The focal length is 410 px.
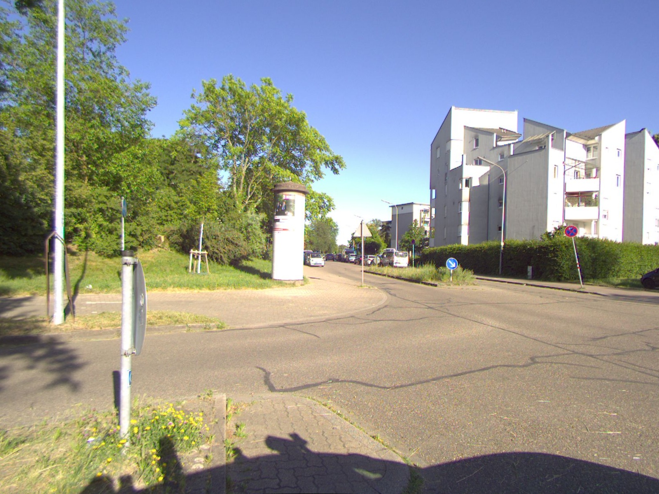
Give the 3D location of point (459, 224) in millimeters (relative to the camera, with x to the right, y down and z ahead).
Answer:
(15621, -2539, 49759)

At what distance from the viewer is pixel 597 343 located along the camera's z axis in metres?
7.37

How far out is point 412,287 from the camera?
705 inches

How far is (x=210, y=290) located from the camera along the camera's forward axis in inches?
518

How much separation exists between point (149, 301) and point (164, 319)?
2.80 metres

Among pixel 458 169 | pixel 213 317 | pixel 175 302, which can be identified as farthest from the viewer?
pixel 458 169

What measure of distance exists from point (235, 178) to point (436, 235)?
105 feet

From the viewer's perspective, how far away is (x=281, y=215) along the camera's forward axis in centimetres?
1679

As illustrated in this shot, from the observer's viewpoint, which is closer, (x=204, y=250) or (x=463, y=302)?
(x=463, y=302)

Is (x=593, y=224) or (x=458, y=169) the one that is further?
(x=458, y=169)

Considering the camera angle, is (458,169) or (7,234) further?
(458,169)

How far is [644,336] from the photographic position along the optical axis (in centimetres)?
817

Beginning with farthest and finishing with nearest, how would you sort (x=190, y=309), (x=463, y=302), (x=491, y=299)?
1. (x=491, y=299)
2. (x=463, y=302)
3. (x=190, y=309)

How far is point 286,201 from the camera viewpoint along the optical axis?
658 inches

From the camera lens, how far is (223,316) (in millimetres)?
9222

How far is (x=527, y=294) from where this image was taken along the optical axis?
15.7 metres

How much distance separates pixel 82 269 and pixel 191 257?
5.96 meters

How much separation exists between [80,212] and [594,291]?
79.7ft

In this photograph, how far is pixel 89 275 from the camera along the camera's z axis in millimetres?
14242

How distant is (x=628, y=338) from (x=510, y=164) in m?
40.4

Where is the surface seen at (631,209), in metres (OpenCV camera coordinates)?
(35.96, -4.30, 50.22)

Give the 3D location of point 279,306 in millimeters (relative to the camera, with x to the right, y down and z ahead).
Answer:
(-1413, 1573, 11190)

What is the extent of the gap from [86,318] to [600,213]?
5012cm
